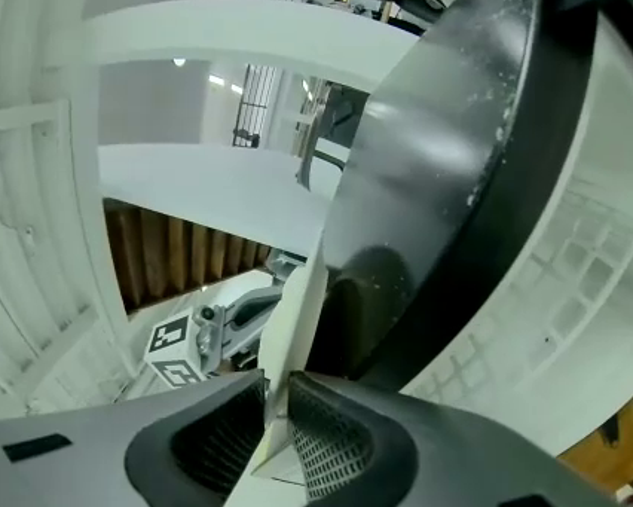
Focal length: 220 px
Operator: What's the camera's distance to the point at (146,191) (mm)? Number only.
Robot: 1280
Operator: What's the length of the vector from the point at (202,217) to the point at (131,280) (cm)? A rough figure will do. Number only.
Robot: 153
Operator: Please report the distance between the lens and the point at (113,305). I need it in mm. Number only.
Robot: 1689
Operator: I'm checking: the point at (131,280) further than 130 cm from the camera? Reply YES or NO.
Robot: YES
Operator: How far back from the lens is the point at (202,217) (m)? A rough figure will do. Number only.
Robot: 1.32
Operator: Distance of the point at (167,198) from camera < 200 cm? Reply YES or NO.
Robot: YES
